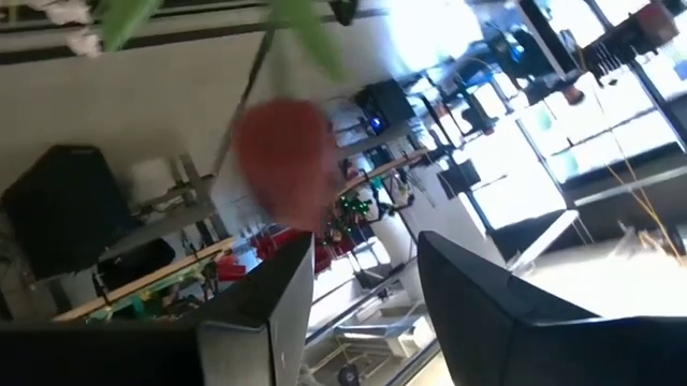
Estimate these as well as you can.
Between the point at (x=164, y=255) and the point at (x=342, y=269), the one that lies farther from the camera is the point at (x=342, y=269).
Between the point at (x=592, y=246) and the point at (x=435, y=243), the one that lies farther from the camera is the point at (x=592, y=246).
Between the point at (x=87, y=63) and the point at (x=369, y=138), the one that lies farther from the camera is the point at (x=369, y=138).
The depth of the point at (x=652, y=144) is 3.53 m.
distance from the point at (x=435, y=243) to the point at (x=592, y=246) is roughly 5.16 m
